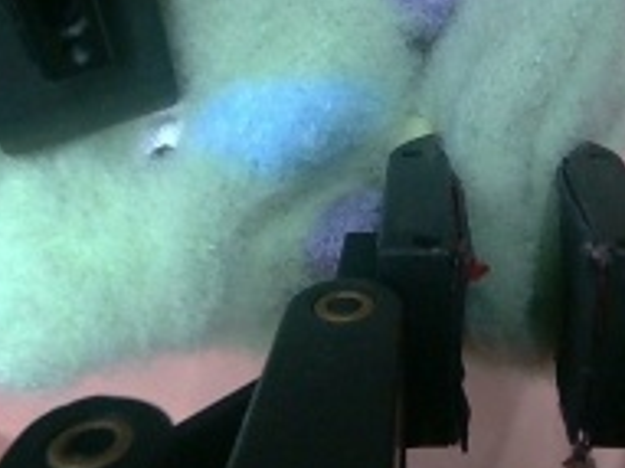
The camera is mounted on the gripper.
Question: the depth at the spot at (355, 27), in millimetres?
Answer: 97 millimeters.

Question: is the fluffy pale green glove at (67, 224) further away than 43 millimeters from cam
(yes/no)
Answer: Yes.

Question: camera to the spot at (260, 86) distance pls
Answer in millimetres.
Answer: 94 millimeters.

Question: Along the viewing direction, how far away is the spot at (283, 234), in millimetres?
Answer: 94 millimeters.

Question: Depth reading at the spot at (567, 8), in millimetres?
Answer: 92 millimeters.

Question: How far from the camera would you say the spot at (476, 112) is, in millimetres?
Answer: 92 millimeters.

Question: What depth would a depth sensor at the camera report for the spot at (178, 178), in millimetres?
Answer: 91 millimeters.

